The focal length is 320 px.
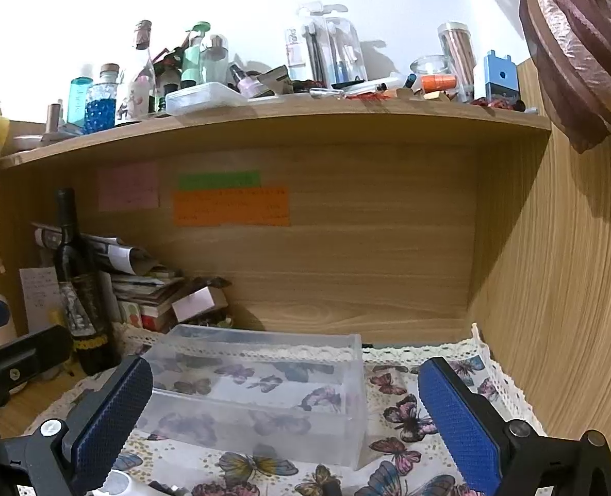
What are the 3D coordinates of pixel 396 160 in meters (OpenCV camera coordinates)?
(0.146, -0.141, 0.484)

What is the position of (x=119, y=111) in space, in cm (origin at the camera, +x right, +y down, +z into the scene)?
(-22.5, -17.6, 32.0)

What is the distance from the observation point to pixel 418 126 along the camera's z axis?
1.062ft

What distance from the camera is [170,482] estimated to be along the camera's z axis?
0.220 meters

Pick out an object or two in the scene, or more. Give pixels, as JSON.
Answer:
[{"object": "wood wall", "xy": [591, 343]}]

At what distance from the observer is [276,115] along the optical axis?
0.282 m

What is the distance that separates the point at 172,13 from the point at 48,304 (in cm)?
61.0

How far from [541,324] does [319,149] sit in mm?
403

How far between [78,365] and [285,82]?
52.9 centimetres

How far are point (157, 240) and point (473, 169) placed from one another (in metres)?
0.572

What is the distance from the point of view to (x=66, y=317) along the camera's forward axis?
37.2 centimetres

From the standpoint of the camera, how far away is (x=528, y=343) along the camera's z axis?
30.1 cm

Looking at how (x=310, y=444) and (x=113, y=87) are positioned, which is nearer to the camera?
(x=310, y=444)

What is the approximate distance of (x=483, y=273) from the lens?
44.9cm

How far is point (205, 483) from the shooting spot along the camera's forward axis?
8.93 inches

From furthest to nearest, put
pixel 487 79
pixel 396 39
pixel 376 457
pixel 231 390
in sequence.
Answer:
1. pixel 396 39
2. pixel 231 390
3. pixel 487 79
4. pixel 376 457

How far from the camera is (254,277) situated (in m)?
0.542

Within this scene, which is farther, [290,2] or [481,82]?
[290,2]
